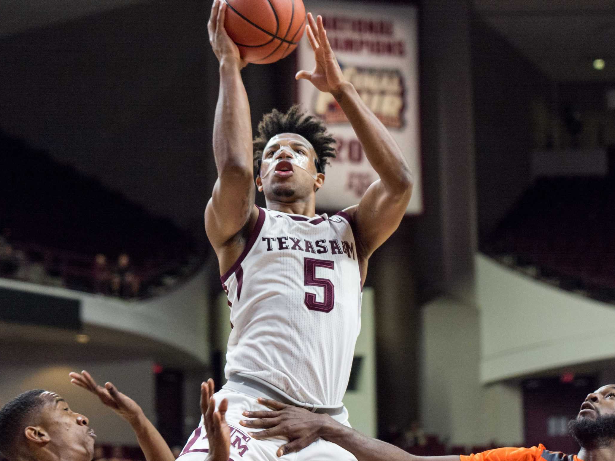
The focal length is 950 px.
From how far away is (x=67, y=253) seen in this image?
17.1 metres

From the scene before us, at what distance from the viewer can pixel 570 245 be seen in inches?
751

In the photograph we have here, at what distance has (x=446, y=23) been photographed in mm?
19337

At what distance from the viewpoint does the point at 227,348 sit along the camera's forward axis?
344 centimetres

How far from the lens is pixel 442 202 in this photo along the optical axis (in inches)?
746

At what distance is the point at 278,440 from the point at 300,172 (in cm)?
101

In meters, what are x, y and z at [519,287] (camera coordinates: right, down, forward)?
(4.02, 1.08, 18.02)

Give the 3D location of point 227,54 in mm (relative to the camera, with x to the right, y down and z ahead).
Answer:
(-294, -644, 3488)

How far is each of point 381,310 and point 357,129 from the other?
1525 centimetres

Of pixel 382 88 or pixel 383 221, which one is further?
pixel 382 88

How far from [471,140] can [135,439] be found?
8.99 metres

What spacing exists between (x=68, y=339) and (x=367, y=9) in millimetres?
8292

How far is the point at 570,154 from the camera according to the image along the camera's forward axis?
22.4m

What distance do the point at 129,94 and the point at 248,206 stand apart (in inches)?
695

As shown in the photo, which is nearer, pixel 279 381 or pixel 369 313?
pixel 279 381

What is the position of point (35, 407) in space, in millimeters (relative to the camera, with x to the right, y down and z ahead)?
(-1006, 654, 3504)

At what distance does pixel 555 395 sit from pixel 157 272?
8.90 m

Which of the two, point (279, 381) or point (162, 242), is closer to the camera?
point (279, 381)

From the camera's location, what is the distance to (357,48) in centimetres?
1753

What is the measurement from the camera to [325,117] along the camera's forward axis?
16.5 meters

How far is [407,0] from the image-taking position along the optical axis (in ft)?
60.4
